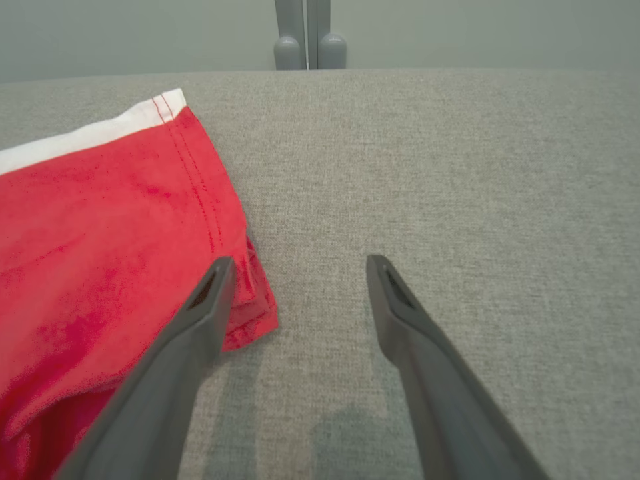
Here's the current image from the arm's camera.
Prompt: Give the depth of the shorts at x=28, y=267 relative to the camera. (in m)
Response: 0.119 meters

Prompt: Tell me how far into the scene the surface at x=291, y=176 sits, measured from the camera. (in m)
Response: 0.171 meters

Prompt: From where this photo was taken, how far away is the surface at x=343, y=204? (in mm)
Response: 161 millimeters

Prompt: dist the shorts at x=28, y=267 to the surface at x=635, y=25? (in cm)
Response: 68.3 centimeters

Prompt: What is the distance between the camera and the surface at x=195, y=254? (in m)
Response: 0.128 meters

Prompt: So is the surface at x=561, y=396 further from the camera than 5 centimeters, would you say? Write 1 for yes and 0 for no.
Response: 1

